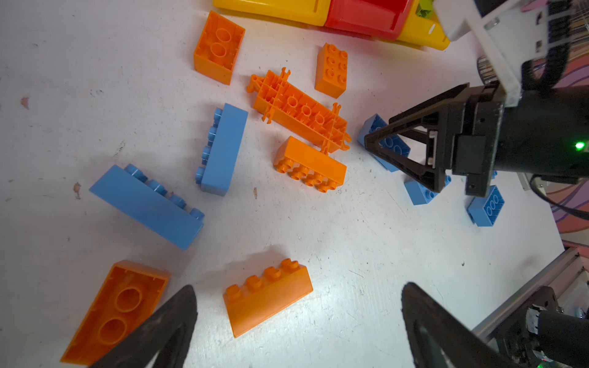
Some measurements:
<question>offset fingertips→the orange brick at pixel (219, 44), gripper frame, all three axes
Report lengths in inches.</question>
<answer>2.6 left; 4.2 up; 6.0 forward</answer>
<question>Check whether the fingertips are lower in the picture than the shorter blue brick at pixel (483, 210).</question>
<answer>yes</answer>
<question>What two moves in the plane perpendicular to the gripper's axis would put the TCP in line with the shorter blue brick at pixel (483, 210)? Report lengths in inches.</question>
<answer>11.0 right; 3.4 down</answer>
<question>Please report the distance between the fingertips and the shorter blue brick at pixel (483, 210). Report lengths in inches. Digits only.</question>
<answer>13.7</answer>
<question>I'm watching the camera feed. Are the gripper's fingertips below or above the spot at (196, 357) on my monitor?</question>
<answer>above</answer>
